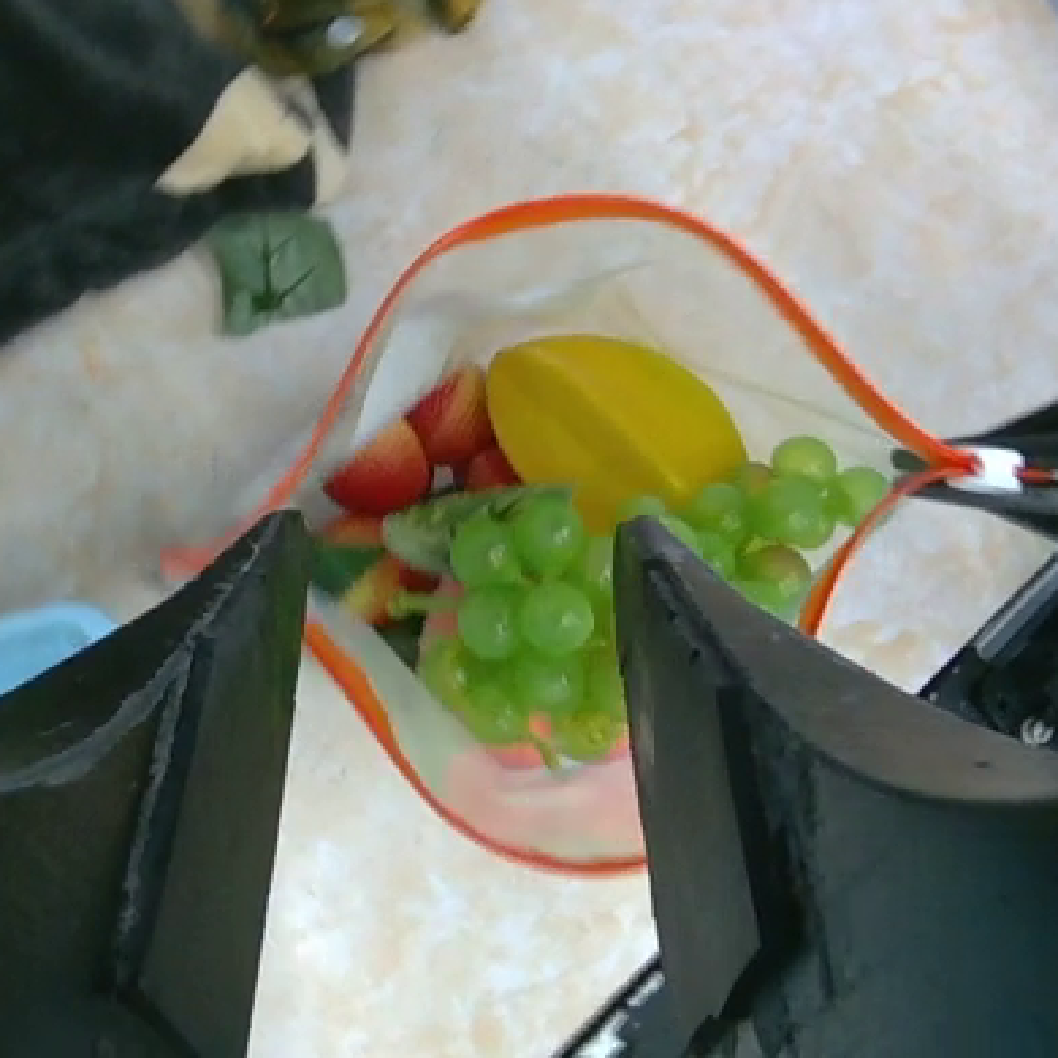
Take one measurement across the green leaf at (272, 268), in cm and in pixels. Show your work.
True size ≈ 5.4 cm
Opposite edges: (220, 279), (339, 256)
Size in pixels = sqrt((339 - 220)^2 + (279 - 256)^2) = 121 px
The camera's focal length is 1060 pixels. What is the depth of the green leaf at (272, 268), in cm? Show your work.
Depth = focal length * true size / size in pixels = 1060 * 5.4 / 121 = 47.3 cm
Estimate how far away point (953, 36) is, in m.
0.634
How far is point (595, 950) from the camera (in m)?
0.456
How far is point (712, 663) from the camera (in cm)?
9.3
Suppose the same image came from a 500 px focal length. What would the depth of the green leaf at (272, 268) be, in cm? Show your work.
Depth = focal length * true size / size in pixels = 500 * 5.4 / 121 = 22.3 cm
